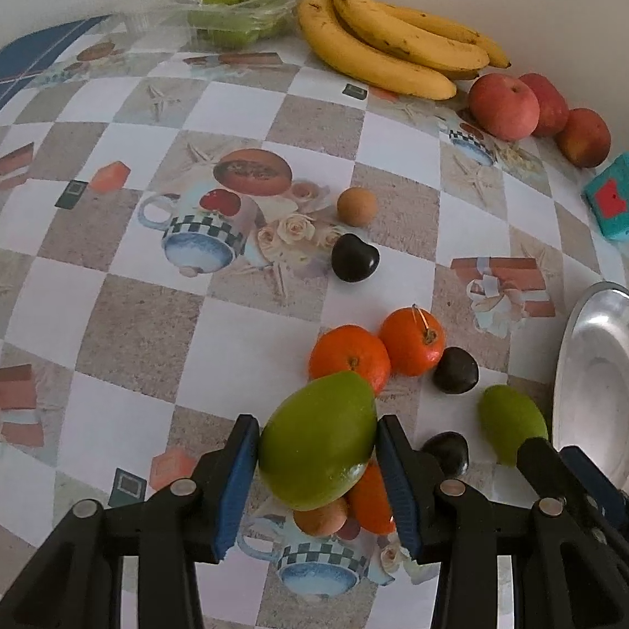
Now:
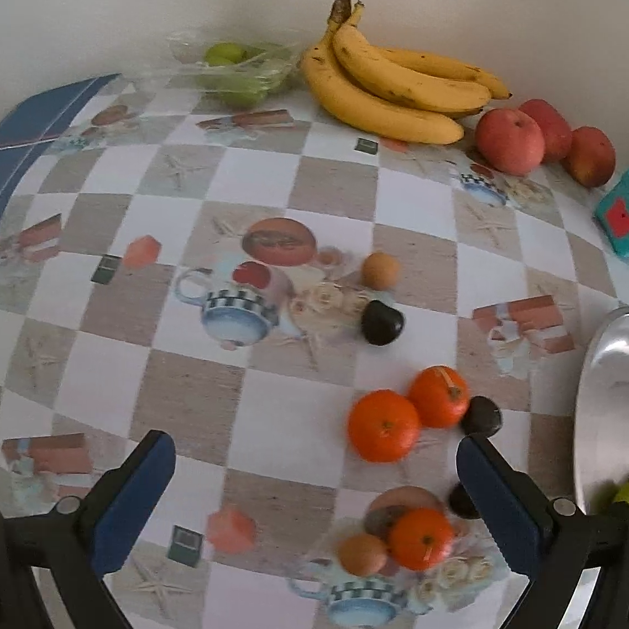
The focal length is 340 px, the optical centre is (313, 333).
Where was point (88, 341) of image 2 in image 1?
[45, 267]
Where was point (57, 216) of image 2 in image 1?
[30, 145]
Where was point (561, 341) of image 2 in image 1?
[543, 306]
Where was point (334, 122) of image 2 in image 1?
[324, 68]
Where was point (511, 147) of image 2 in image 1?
[505, 110]
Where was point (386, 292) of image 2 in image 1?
[362, 229]
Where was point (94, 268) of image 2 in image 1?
[60, 193]
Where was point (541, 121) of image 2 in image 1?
[538, 92]
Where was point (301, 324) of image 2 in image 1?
[268, 254]
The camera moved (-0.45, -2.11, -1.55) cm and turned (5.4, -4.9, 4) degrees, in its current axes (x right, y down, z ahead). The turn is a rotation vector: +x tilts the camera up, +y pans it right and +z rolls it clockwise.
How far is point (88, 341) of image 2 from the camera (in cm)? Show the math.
Same point in image 1: (45, 267)
Lens distortion: too large to triangulate
Depth ≈ 20.5 cm
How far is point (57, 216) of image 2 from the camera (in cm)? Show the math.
Same point in image 1: (30, 145)
Lens distortion: too large to triangulate
Depth ≈ 23.7 cm
